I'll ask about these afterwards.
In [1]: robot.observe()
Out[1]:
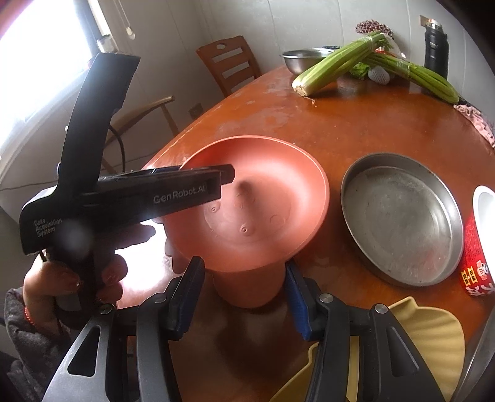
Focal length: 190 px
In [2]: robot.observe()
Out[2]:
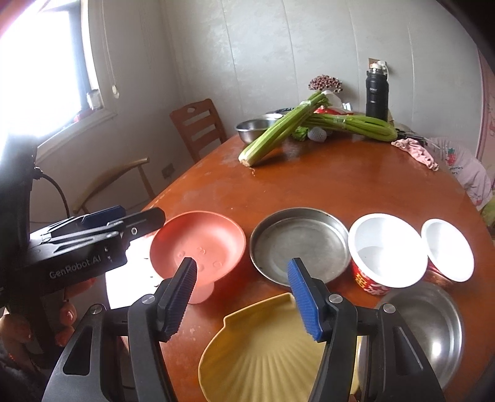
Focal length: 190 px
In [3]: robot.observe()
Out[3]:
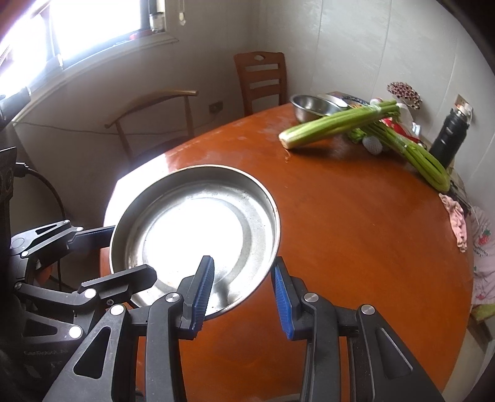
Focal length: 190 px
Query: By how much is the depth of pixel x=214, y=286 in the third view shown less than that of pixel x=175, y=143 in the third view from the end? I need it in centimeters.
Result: 18 centimetres.
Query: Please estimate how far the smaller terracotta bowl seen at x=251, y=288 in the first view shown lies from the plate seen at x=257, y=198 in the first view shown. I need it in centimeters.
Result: 7 centimetres.
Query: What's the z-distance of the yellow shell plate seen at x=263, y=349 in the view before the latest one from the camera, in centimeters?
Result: 15 centimetres.
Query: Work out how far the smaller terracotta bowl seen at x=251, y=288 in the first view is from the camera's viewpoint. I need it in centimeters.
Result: 11 centimetres.
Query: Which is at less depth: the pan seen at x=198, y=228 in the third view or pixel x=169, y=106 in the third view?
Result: The pan seen at x=198, y=228 in the third view.
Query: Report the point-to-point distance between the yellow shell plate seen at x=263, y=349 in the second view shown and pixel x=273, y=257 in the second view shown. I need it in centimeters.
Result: 13 centimetres.
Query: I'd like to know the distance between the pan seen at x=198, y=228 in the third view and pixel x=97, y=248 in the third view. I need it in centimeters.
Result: 10 centimetres.
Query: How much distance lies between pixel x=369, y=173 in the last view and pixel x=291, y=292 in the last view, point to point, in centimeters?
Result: 43 centimetres.
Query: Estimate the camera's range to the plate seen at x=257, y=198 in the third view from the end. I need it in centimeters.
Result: 16 centimetres.
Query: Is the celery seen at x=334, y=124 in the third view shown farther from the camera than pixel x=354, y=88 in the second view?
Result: Nope.
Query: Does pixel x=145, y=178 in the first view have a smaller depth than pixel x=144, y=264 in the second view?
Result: Yep.
